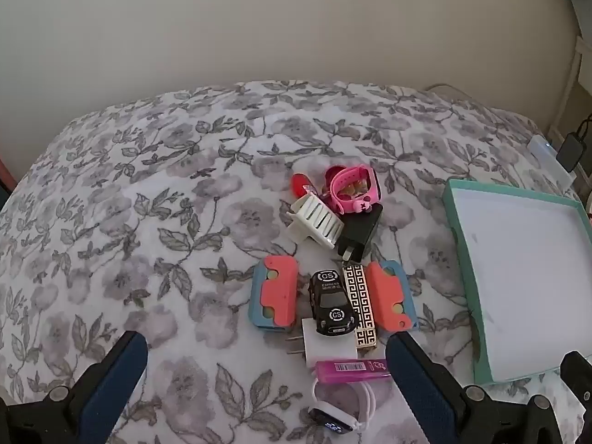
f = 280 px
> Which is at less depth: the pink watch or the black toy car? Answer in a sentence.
The black toy car is nearer the lens.
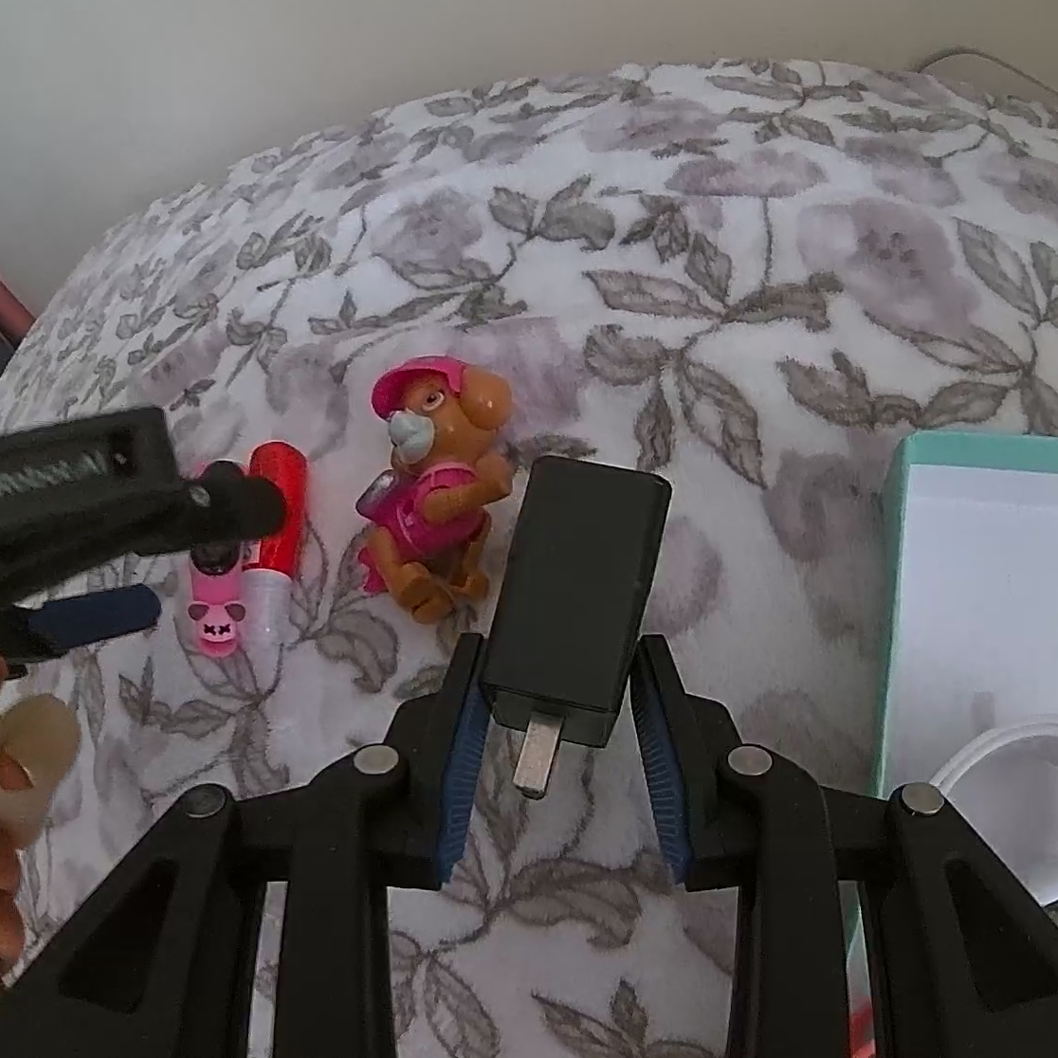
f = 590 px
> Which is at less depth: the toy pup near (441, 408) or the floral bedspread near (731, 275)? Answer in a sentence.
The toy pup is nearer the lens.
